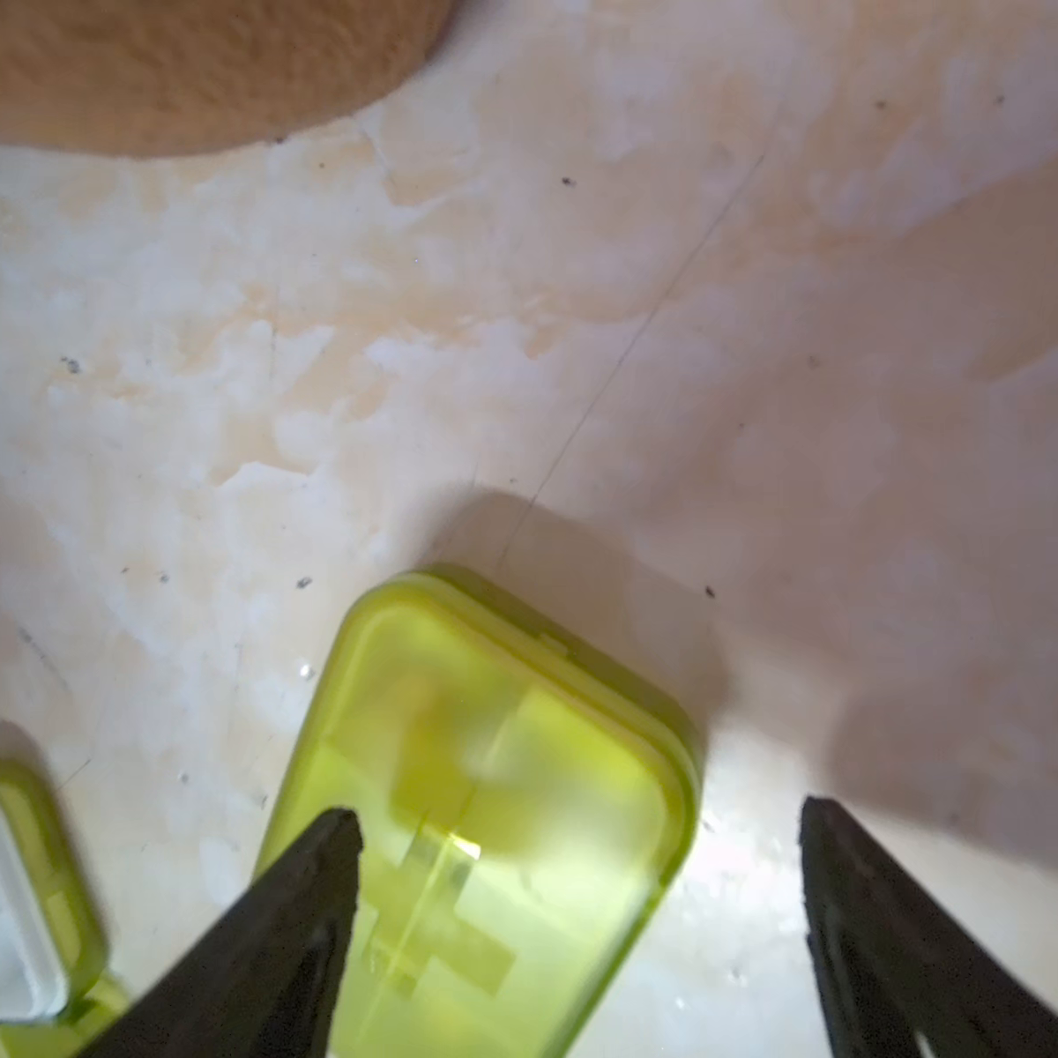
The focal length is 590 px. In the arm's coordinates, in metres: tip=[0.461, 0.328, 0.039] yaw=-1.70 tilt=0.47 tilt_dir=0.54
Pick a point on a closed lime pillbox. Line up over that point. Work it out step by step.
Closed lime pillbox: pixel (488, 733)
Going straight down, the gripper lands at: (573, 856)
Gap right in the image ≈ -0.014 m
Gap up in the image ≈ 0.017 m
Image right, in the arm's axes = (cos(yaw), sin(yaw)) = (cos(-1.70), sin(-1.70)) = (-0.129, -0.992)
Image up, in the arm's axes = (-sin(yaw), cos(yaw)) = (0.992, -0.129)
Move = gap right · image right + gap up · image up = -0.014 · (-0.129, -0.992) + 0.017 · (0.992, -0.129) = (0.019, 0.012) m
Target = tip + move = (0.461, 0.328) + (0.019, 0.012) = (0.480, 0.340) m
Length of the move = √(0.019² + 0.012²) = 0.022 m
Already lined up (within 0.02 m)? 0.022 ≥ 0.02, so no
